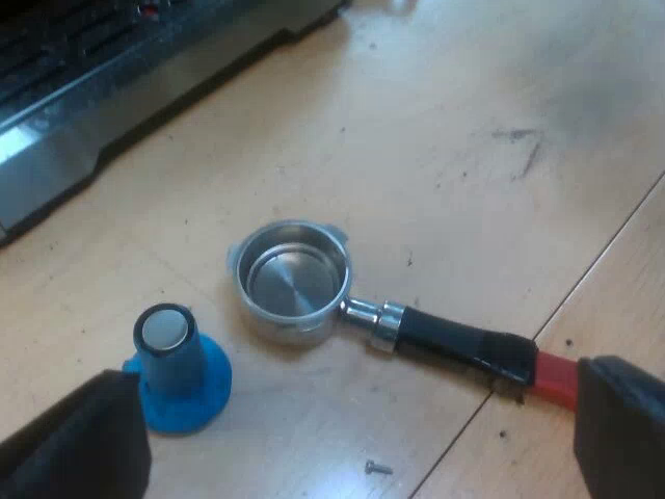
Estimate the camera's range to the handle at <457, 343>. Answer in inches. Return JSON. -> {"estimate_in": 12.6}
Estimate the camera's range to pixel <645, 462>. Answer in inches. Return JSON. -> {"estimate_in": 3.8}
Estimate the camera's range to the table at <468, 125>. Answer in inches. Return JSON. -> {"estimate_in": 16.9}
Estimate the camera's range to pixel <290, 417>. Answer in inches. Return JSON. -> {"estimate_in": 12.4}
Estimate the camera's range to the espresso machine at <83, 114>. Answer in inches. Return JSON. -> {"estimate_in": 12.9}
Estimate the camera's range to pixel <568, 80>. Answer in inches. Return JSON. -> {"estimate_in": 18.4}
